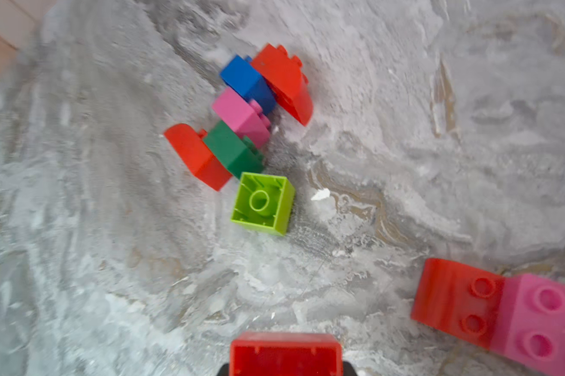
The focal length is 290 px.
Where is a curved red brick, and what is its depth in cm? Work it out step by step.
Location: (455, 301)
Opposite edges: (449, 333), (468, 266)
Span in pixels = sqrt((468 - 449)^2 + (333 - 266)^2) = 70 px
Real span ≈ 3.1 cm
Distance from the camera = focal length * real span / span in pixels = 290 * 3.1 / 70 = 12.8 cm
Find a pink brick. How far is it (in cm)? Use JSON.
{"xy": [560, 332], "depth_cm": 10.7}
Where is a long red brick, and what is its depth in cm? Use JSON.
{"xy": [285, 363], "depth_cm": 8.1}
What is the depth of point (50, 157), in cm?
29.8
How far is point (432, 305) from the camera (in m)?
0.141
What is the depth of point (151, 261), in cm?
22.1
